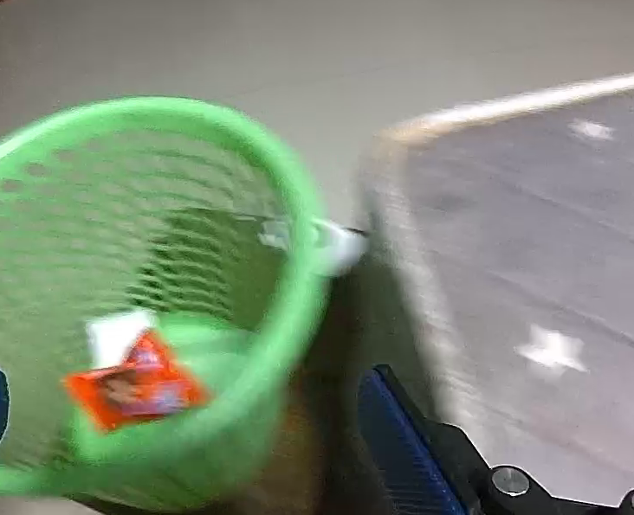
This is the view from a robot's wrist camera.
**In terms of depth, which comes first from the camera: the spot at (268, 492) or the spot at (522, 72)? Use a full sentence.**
Measured from the camera, the closer of the spot at (268, 492) and the spot at (522, 72) is the spot at (268, 492).

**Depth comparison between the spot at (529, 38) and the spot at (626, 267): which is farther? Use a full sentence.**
Of the spot at (529, 38) and the spot at (626, 267), the more remote from the camera is the spot at (529, 38).

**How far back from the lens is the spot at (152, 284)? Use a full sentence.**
In this image, the depth of the spot at (152, 284) is roughly 0.463 m.

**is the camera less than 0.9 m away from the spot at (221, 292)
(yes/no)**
Yes

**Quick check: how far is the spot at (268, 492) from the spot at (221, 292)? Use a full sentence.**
The estimated distance from the spot at (221, 292) to the spot at (268, 492) is 0.179 m.

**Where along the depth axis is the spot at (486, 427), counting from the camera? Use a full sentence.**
The camera is separated from the spot at (486, 427) by 0.181 m.

